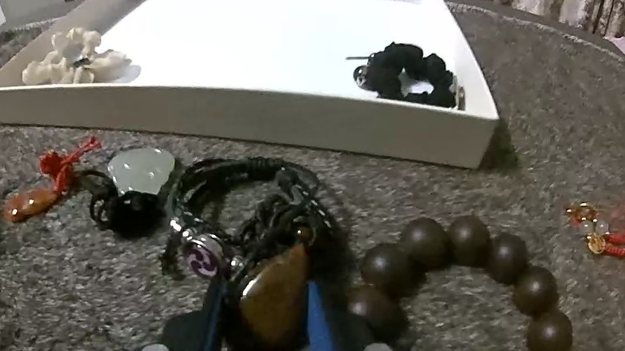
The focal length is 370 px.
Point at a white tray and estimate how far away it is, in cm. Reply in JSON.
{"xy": [241, 51], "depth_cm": 25.6}
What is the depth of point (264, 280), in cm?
11.4
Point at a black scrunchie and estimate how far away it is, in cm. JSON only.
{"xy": [379, 74], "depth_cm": 19.6}
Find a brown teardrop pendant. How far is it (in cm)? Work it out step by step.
Location: (274, 296)
Opposite edges: (270, 347), (275, 256)
Size in pixels = √((275 − 270)² + (347 − 256)²) = 91 px
True size ≈ 3.0 cm
Distance from the camera = focal length × true size ÷ size in pixels = 370 × 3.0 ÷ 91 = 12.2 cm
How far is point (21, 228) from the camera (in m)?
0.161
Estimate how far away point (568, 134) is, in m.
0.181
